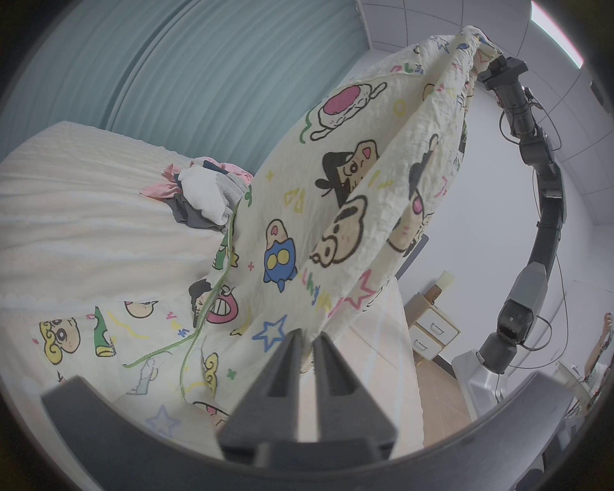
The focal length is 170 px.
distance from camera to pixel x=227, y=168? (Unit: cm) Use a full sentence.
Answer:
In camera coordinates, pixel x=227, y=168 has a depth of 48.5 centimetres.
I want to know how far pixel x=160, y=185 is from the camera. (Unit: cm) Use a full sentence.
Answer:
Pixel x=160, y=185 is at a depth of 30.5 centimetres.
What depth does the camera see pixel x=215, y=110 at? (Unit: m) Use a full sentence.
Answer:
The camera sees pixel x=215, y=110 at a depth of 0.934 metres.
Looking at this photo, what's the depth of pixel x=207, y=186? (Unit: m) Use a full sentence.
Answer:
Along the camera's viewing axis, pixel x=207, y=186 is 0.299 metres out.
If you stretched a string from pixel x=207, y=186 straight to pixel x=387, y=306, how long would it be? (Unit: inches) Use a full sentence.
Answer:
Taking depth into account, pixel x=207, y=186 and pixel x=387, y=306 are 26.0 inches apart.
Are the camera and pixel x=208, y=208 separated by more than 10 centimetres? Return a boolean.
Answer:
true
